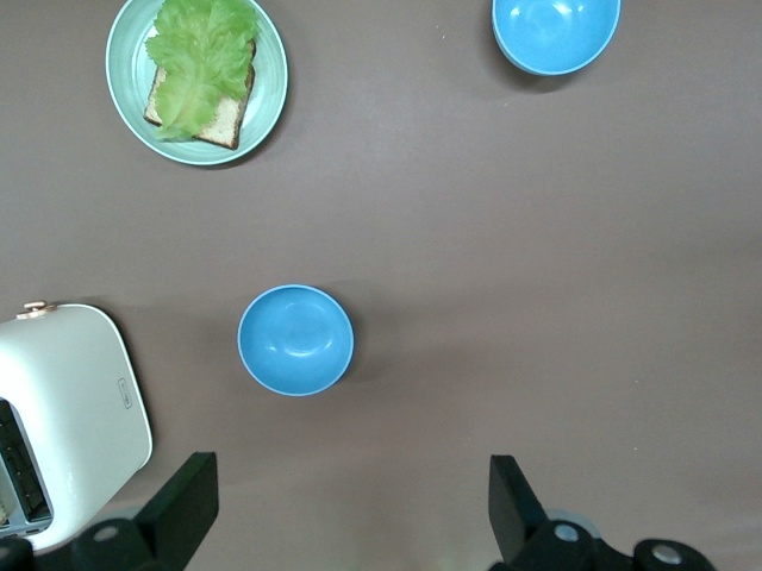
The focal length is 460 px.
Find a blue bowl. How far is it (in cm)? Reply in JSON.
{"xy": [294, 330], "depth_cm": 58.1}
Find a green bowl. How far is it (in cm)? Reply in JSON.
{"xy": [131, 70], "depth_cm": 52.7}
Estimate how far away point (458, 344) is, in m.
0.601
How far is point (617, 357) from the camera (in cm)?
60.7
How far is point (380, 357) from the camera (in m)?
0.603
